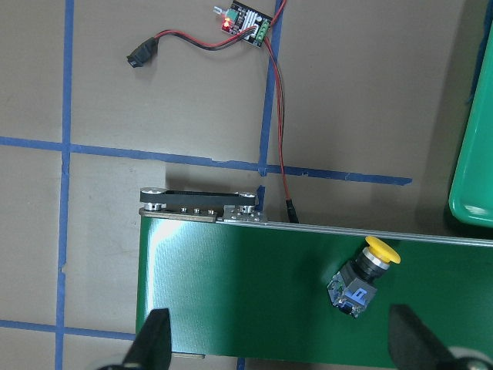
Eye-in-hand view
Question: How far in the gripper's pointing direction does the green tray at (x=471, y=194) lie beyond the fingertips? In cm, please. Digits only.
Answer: 28.1

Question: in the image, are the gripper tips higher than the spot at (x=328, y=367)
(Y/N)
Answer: Y

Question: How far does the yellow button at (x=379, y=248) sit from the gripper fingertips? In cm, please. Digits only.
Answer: 22.1

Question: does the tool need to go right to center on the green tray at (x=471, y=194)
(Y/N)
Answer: Y

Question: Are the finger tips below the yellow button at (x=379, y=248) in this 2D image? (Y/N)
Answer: Y

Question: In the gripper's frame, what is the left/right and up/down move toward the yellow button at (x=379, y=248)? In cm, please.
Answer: 11.4 right, 2.4 down

